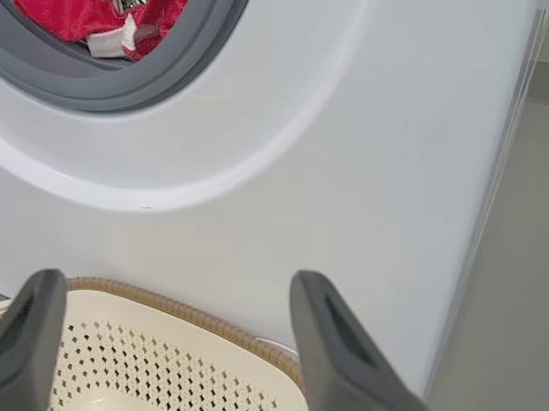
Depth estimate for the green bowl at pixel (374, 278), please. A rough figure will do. Green bowl not found
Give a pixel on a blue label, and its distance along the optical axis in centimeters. Not in the image
